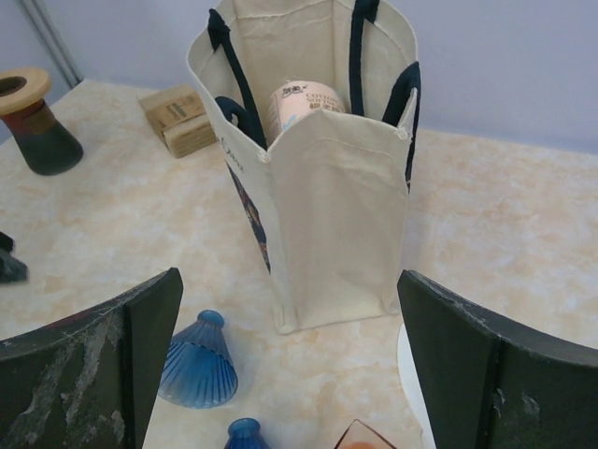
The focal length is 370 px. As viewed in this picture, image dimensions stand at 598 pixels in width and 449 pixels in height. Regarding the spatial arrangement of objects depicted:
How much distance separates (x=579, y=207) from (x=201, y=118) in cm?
59.8

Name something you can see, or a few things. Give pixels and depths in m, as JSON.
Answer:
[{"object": "paper roll", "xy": [304, 103], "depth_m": 0.450}]

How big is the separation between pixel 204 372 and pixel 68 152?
1.576 feet

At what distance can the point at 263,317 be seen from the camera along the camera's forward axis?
43.9cm

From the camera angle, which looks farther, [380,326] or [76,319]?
[380,326]

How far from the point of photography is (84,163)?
64.0 cm

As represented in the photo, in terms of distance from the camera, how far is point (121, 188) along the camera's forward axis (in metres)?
0.594

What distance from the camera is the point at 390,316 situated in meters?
0.431

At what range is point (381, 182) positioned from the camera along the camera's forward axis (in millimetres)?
289

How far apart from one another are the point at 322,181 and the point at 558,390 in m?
0.265

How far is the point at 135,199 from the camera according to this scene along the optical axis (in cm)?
57.5

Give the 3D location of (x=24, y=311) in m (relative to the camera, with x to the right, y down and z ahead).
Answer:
(-0.349, 0.107, 0.460)

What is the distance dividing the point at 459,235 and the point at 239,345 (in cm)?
32.4

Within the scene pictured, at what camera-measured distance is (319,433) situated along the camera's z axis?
35.9 centimetres

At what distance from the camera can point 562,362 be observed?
6.0 centimetres

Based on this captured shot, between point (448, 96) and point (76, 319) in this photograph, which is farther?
point (448, 96)

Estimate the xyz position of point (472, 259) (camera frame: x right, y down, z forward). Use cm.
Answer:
(22.6, 4.2, 47.5)

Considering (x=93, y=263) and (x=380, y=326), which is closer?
(x=380, y=326)
